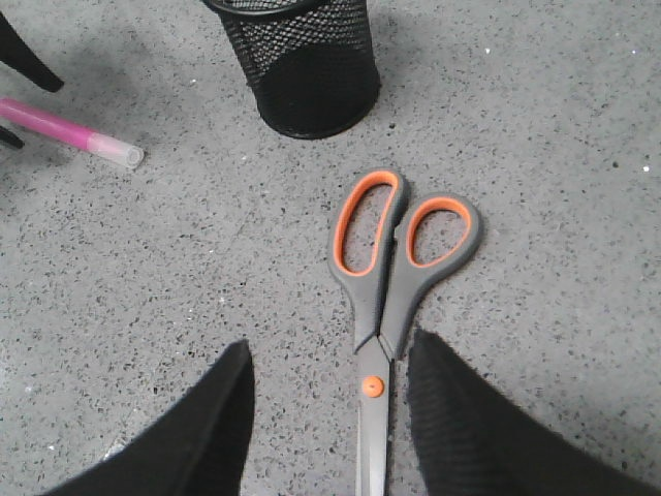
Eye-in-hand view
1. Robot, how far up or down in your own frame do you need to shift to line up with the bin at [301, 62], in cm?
up by 6.3
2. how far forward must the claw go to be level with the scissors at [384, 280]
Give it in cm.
13.4
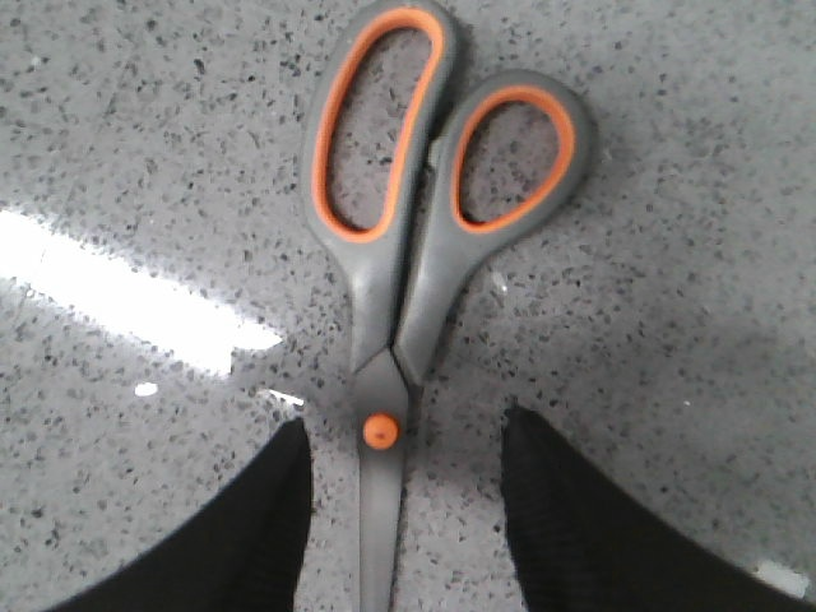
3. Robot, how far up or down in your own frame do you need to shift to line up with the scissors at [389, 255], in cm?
up by 2.0
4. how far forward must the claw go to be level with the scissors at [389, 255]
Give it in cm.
6.8
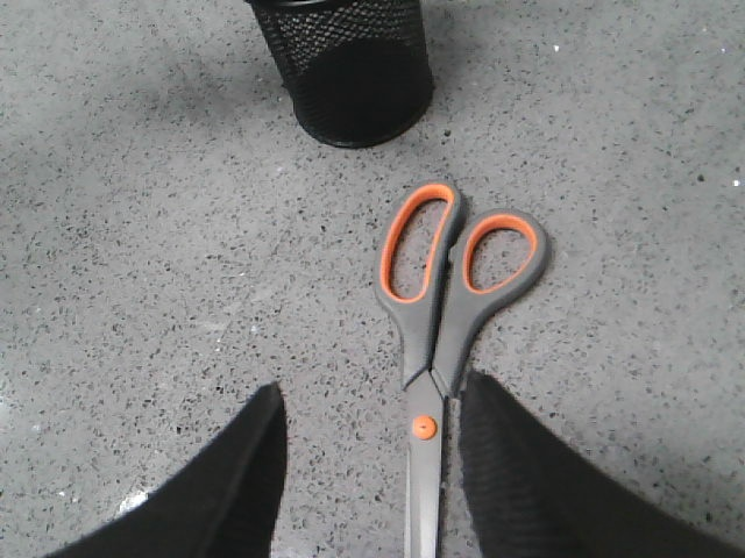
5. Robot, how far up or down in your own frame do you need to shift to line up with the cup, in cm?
up by 6.6
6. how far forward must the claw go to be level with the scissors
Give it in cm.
12.2
